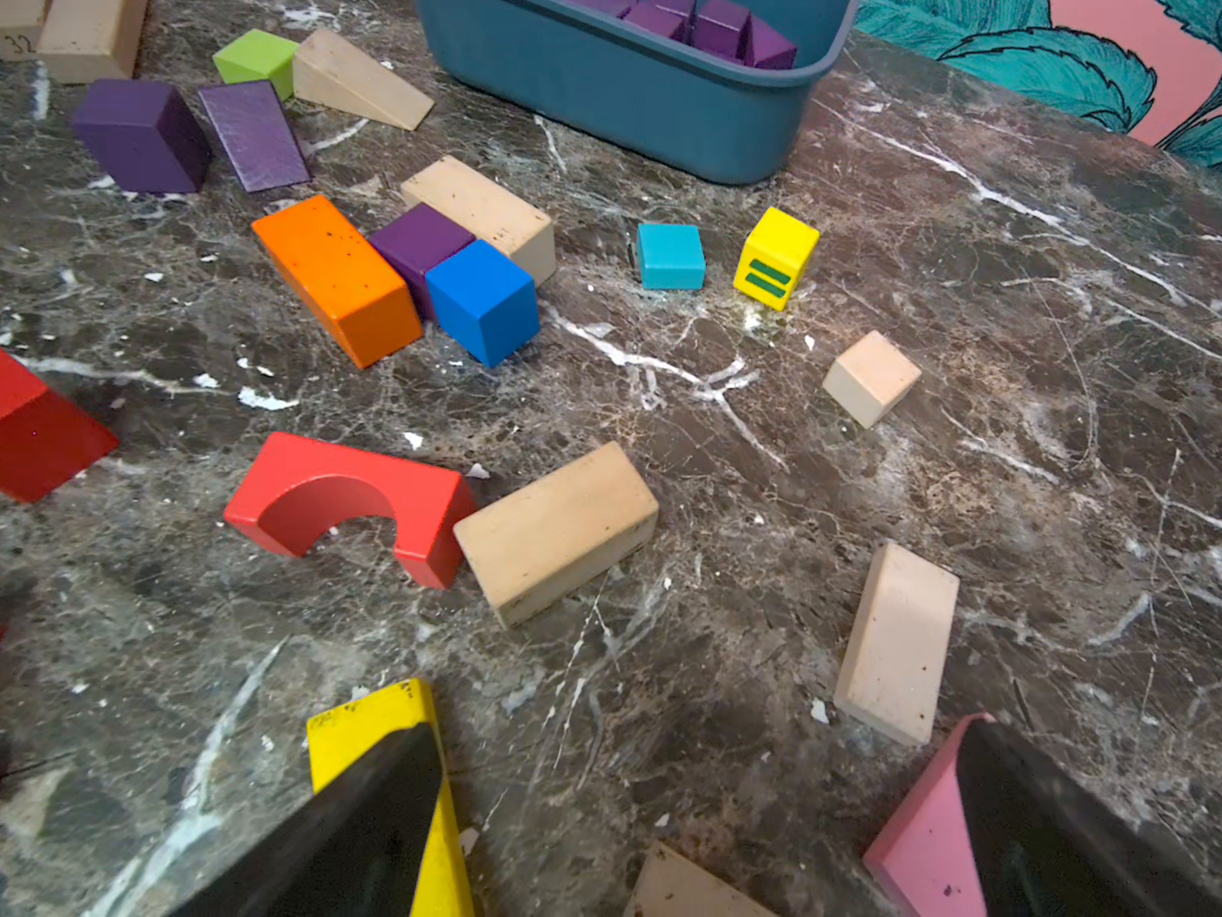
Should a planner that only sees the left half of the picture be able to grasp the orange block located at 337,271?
yes

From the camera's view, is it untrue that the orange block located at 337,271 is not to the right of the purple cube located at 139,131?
yes

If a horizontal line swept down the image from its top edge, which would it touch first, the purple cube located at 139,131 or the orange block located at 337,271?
the purple cube

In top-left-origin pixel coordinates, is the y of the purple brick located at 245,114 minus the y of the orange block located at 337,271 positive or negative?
negative

